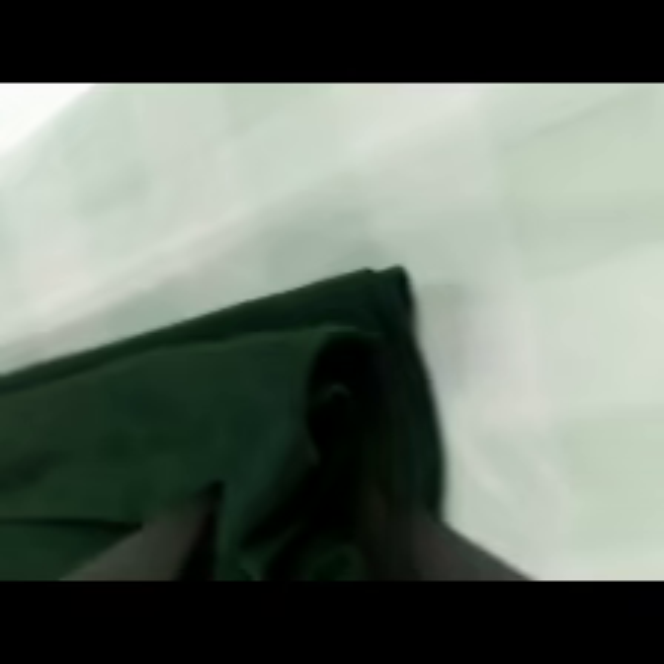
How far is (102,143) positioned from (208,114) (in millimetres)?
49

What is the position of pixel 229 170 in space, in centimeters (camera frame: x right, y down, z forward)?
(-1.9, -6.7, 22.7)

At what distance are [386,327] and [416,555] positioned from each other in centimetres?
7.0

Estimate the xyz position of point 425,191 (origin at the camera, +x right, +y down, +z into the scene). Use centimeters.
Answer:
(4.0, -5.2, 19.6)

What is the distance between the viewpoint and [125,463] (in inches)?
9.39

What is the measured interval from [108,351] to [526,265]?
0.502 feet

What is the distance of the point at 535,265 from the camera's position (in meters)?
0.184

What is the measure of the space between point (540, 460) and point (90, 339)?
0.564ft

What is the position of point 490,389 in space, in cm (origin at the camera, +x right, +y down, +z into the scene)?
(5.8, 0.6, 19.5)

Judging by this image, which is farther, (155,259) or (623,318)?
(155,259)

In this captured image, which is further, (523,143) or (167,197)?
(167,197)

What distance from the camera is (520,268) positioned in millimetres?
186

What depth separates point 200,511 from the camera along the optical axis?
0.168 meters

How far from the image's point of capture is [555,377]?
18.6cm

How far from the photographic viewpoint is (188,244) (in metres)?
0.240

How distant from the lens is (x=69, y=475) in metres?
0.250

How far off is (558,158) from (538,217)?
16 mm

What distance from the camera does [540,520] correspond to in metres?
0.195

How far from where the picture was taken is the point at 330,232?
0.212 meters

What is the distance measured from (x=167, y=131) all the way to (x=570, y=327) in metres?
0.148
